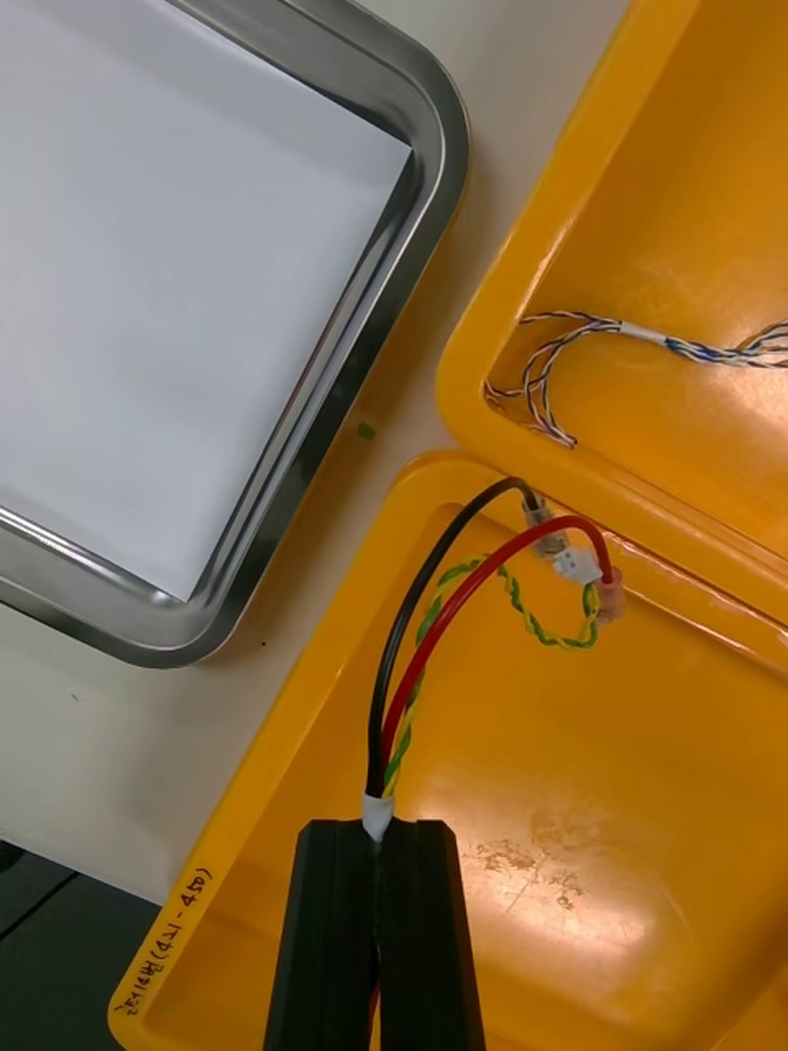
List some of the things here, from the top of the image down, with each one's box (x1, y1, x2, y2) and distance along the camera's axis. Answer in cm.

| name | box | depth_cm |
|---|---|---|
| white paper sheet | [0, 0, 409, 599] | 25.3 |
| silver metal tray | [0, 0, 470, 668] | 21.7 |
| yellow plastic tray | [438, 0, 788, 621] | 24.9 |
| blue and white wire bundle | [486, 310, 788, 448] | 26.1 |
| yellow plastic tray | [110, 455, 788, 1051] | 32.3 |

